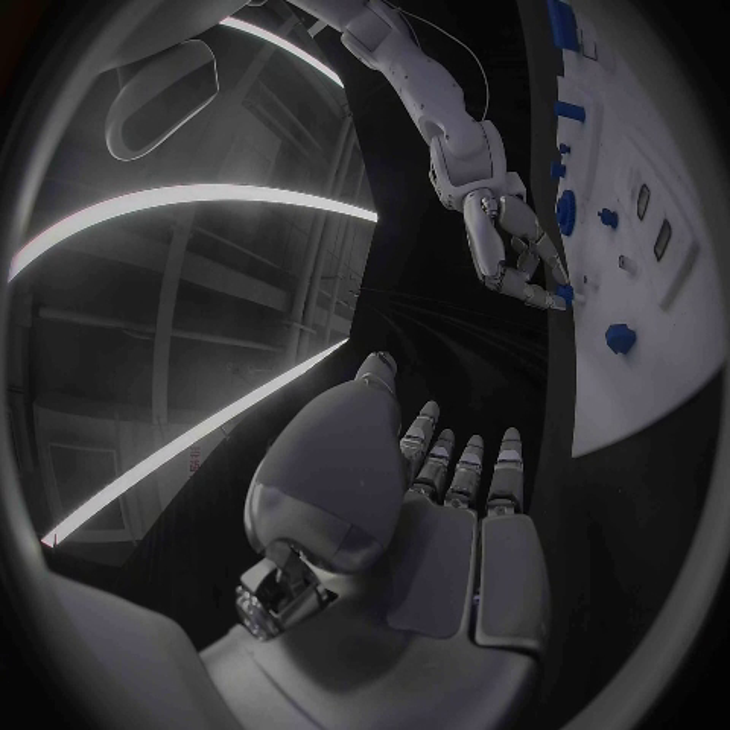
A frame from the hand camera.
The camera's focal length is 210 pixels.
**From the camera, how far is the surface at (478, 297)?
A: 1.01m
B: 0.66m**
A

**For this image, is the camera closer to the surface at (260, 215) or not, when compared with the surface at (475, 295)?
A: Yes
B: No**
B

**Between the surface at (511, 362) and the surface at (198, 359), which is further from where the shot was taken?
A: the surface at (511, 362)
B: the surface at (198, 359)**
B

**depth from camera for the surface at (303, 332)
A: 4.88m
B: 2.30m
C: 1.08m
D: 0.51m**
B

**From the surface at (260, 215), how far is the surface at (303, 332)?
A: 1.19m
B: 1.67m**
A

